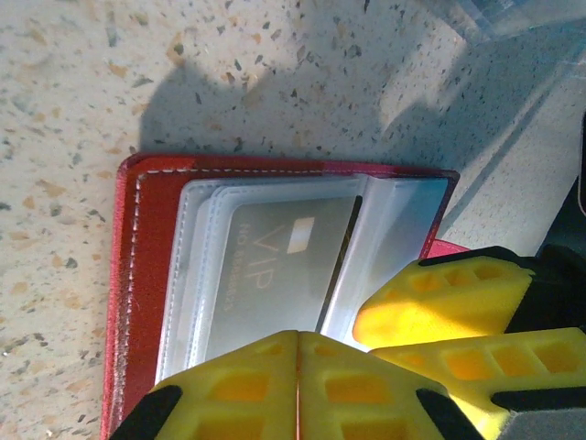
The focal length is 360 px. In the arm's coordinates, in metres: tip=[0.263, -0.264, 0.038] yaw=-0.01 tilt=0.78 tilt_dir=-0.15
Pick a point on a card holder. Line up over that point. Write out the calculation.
Card holder: pixel (147, 275)
Spot straight below the gripper: (255, 313)
Error right in the image: about -0.025 m
Error up in the image: about 0.028 m
Image right, in the arm's axes = (cos(yaw), sin(yaw)) = (cos(-0.01), sin(-0.01)) = (1.000, -0.010)
Image up, in the arm's axes = (-sin(yaw), cos(yaw)) = (0.010, 1.000)
Move = error right * image right + error up * image up = -0.025 * (1.000, -0.010) + 0.028 * (0.010, 1.000) = (-0.025, 0.028) m
Goal = tip + move = (0.263, -0.264) + (-0.025, 0.028) = (0.238, -0.236) m
Length of the move = sqrt((-0.025)^2 + 0.028^2) = 0.038 m
Already lined up (within 0.02 m)? 0.038 >= 0.02, so no
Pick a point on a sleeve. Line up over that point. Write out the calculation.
Sleeve: pixel (275, 261)
Spot straight below the gripper: (255, 313)
Error right in the image: about 0.008 m
Error up in the image: about 0.015 m
Image right, in the arm's axes = (cos(yaw), sin(yaw)) = (cos(-0.01), sin(-0.01)) = (1.000, -0.010)
Image up, in the arm's axes = (-sin(yaw), cos(yaw)) = (0.010, 1.000)
Move = error right * image right + error up * image up = 0.008 * (1.000, -0.010) + 0.015 * (0.010, 1.000) = (0.008, 0.015) m
Goal = tip + move = (0.263, -0.264) + (0.008, 0.015) = (0.271, -0.249) m
Length of the move = sqrt(0.008^2 + 0.015^2) = 0.017 m
Already lined up (within 0.02 m)? 0.017 < 0.02, so yes
